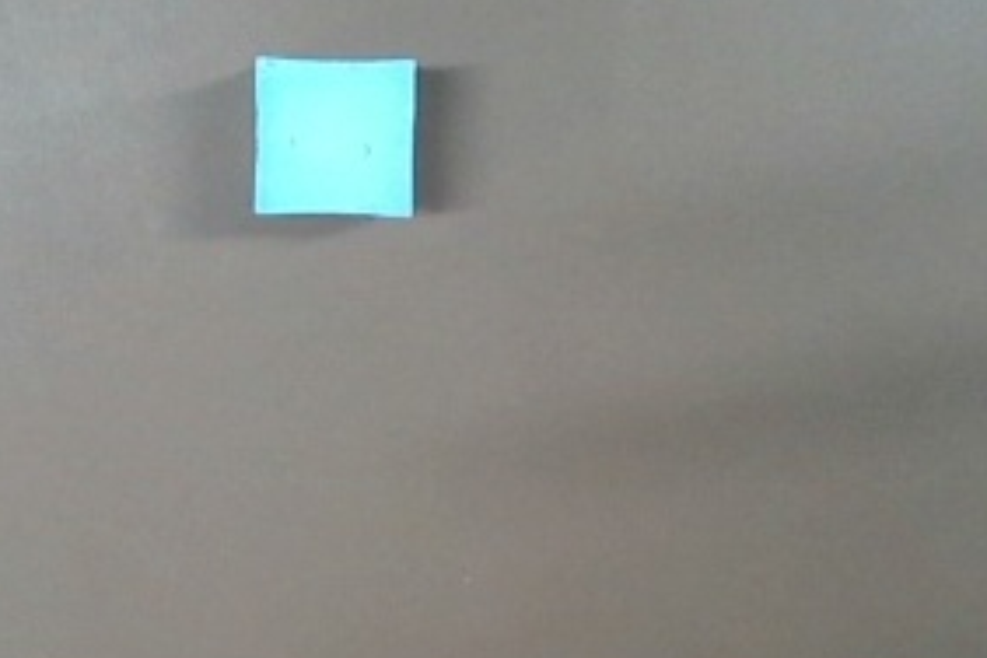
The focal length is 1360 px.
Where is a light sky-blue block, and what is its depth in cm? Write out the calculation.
Position in the image: (330, 117)
Edges: (257, 136), (411, 136)
Size in the image = 411 − 257 = 154 px
True size ≈ 6.1 cm
Depth = focal length × true size ÷ size in the image = 1360 × 6.1 ÷ 154 = 53.9 cm
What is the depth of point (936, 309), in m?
0.582
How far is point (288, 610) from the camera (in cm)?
61.7
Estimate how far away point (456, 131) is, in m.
0.571
